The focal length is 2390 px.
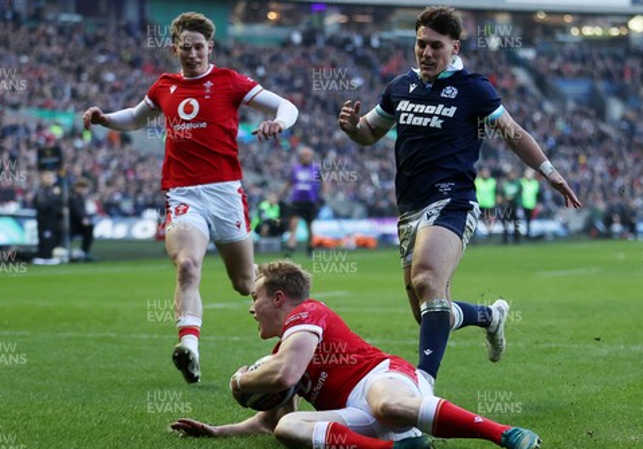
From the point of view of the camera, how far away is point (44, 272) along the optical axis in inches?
1611

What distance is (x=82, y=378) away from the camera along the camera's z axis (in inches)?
659

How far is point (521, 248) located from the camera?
63260 mm

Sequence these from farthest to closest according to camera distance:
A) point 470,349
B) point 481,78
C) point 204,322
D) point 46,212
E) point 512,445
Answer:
point 46,212 > point 204,322 > point 470,349 > point 481,78 > point 512,445

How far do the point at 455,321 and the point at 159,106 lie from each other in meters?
3.38

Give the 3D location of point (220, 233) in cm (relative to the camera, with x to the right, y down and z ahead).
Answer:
(-73, 7, 1738)

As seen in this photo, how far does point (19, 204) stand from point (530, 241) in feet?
63.3

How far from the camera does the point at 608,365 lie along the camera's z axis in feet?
60.1

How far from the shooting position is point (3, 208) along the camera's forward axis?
2289 inches

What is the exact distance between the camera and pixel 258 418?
1239 centimetres

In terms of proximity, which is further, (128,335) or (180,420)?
(128,335)

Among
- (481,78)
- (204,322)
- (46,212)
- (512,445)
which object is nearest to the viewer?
(512,445)

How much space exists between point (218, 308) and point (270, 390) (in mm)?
16859

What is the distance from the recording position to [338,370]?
1184 cm

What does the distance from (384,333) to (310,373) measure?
1117 cm

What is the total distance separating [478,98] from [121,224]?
4447cm

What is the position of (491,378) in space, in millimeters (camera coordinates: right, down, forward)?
(1212, 1097, 16964)

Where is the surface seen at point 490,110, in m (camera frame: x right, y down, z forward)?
(1.04, -0.70, 14.71)

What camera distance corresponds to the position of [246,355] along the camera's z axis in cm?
1964

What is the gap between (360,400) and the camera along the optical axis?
1166 cm

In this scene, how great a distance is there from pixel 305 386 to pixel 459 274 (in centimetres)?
2905

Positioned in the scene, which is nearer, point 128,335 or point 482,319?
point 482,319

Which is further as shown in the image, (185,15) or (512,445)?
(185,15)
